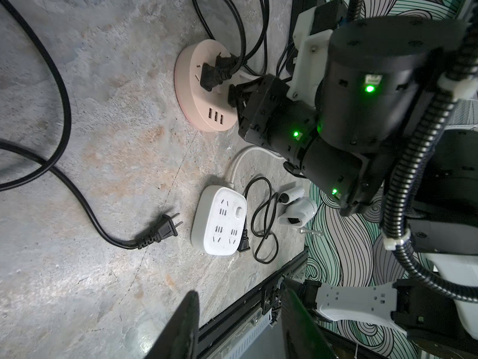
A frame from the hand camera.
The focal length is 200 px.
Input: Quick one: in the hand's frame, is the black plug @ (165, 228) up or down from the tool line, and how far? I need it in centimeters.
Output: Down by 6.8cm
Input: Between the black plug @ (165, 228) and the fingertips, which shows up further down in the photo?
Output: The fingertips
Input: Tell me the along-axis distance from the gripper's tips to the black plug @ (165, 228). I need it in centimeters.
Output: 13.2cm
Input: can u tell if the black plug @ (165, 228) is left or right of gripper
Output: Left
